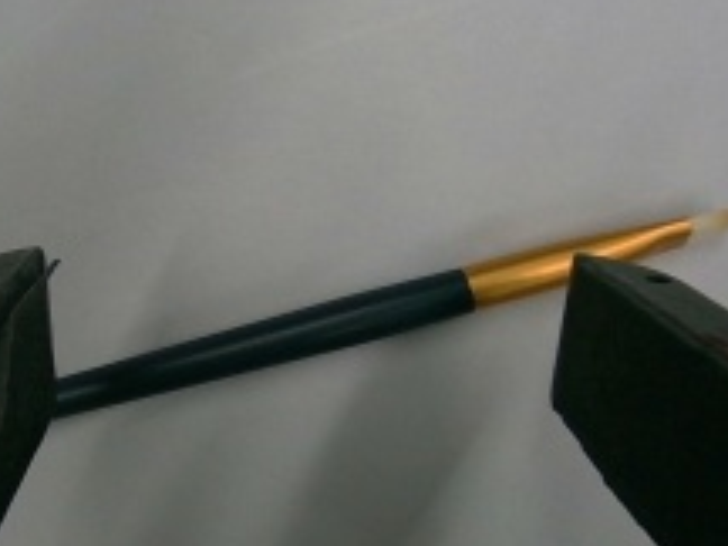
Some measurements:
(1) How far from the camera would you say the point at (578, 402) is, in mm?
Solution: 101
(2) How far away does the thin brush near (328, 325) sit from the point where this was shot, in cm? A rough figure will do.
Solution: 12
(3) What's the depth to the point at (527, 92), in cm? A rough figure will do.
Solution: 13
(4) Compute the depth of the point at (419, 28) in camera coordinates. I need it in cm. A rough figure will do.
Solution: 12
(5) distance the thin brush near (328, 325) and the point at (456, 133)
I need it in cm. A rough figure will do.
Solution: 4
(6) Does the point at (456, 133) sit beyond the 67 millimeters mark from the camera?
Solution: yes
